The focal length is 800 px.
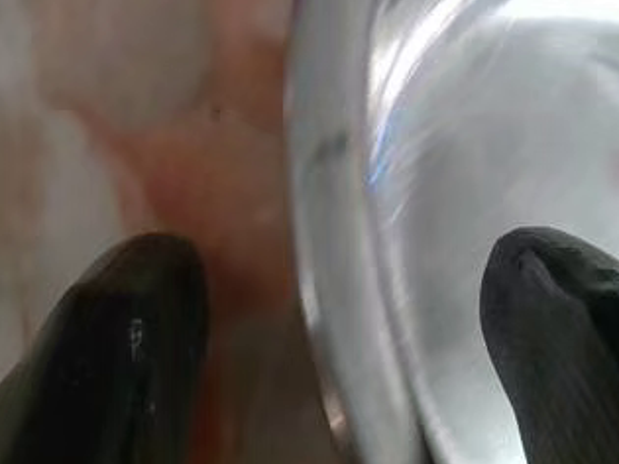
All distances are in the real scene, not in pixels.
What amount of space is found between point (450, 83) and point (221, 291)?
56mm

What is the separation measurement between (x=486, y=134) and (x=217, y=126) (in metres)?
0.048

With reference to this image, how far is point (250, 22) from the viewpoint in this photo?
11.5 cm

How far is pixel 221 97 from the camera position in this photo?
113 mm

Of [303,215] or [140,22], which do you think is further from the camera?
[140,22]

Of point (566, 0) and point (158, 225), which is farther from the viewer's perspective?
point (566, 0)

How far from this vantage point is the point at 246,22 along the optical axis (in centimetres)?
11.5

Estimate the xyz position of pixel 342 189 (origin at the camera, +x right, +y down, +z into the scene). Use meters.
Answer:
(0.003, -0.004, 0.080)

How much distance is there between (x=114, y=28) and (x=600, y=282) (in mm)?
76

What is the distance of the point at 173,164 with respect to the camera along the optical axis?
0.111 meters

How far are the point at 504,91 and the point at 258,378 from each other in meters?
0.069

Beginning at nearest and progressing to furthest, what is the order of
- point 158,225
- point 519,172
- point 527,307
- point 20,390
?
point 20,390, point 527,307, point 158,225, point 519,172

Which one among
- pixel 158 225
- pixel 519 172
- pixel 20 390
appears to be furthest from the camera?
pixel 519 172

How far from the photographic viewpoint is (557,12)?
0.145 m

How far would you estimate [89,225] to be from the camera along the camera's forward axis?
109 mm

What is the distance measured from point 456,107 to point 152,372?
8.0cm

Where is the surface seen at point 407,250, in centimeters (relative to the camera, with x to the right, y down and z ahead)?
(1.5, 0.3, 12.4)

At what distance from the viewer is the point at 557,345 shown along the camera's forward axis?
0.266 feet

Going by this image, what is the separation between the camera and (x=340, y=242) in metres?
0.078

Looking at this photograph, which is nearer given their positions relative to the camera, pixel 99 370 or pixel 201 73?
pixel 99 370

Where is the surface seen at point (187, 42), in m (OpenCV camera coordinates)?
(-0.018, -0.028, 0.116)

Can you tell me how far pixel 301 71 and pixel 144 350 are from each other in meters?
0.034

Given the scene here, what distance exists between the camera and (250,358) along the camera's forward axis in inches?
4.03
